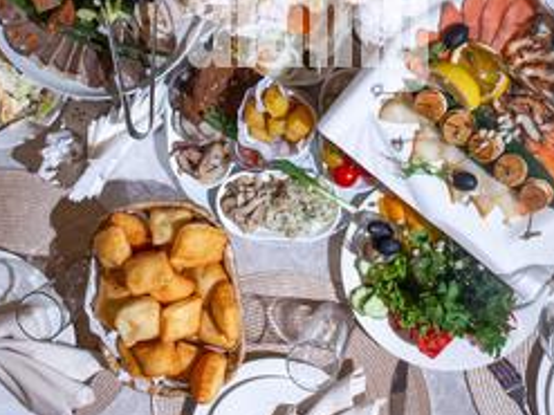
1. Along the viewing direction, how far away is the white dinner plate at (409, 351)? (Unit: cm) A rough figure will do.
211 cm
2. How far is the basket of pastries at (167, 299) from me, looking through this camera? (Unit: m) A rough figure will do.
2.08 m
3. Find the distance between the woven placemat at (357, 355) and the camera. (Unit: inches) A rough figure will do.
84 in
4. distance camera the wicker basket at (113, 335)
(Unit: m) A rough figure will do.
2.10 m
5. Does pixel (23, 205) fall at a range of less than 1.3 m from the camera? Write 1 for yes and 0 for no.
0
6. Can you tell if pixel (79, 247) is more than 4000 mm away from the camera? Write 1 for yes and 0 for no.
0
